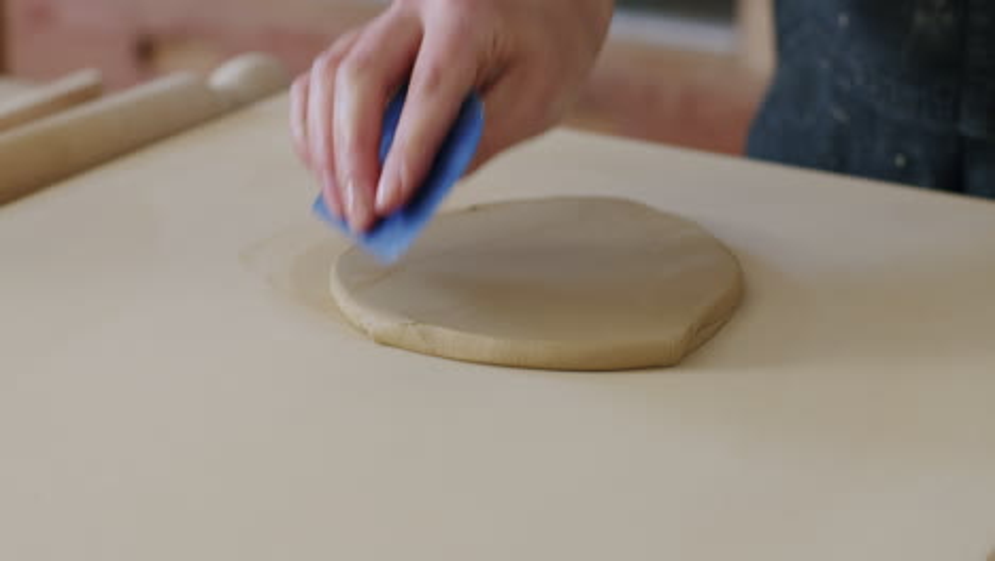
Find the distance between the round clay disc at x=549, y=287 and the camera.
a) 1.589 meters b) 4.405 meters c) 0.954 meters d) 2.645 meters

c

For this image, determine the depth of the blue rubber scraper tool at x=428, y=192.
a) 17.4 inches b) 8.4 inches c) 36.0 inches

c

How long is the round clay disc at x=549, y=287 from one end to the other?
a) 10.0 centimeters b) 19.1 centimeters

b

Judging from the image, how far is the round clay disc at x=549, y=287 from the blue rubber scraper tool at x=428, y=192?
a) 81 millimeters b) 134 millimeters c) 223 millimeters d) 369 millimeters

a

